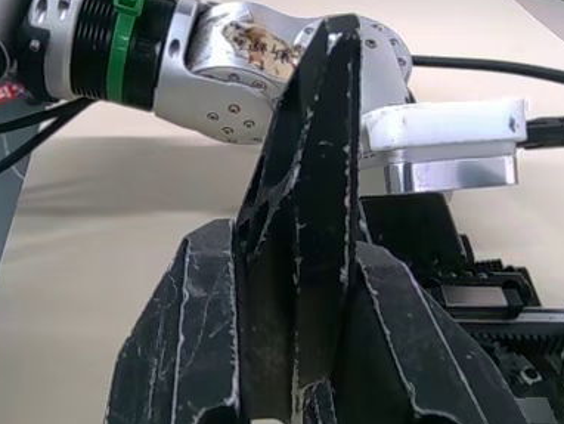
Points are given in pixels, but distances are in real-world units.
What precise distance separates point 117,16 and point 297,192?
206 mm

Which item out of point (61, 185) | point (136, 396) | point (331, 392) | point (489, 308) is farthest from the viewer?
point (61, 185)

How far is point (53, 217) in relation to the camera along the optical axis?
0.293m

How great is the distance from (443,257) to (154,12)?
0.524 ft

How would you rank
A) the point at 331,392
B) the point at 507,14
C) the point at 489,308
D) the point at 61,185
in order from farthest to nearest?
the point at 507,14, the point at 61,185, the point at 489,308, the point at 331,392

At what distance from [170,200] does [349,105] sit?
24.5 centimetres

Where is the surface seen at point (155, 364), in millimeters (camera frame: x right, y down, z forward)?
(-14, 16, 63)

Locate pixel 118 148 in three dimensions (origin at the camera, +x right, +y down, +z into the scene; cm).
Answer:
(-9.5, -3.7, 33.6)

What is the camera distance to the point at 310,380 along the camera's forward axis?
0.082 metres

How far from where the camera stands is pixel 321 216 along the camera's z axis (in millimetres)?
74

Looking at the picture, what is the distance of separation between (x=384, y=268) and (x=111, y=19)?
0.690 ft

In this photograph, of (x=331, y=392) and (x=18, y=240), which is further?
(x=18, y=240)

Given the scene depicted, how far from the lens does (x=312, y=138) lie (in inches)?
2.86

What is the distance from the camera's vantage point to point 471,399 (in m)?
0.063

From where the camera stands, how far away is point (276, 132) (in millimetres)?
85

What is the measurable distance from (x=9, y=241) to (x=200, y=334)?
24.8cm

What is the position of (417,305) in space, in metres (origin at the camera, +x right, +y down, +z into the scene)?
(0.016, 0.011, 0.073)

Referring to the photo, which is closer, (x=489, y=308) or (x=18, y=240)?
(x=489, y=308)

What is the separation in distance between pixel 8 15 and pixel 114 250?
11.6cm

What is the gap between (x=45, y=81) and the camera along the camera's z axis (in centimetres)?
26.1

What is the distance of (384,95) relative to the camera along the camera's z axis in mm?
246

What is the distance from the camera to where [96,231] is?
11.38 inches

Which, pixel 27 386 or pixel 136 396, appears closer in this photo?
pixel 136 396
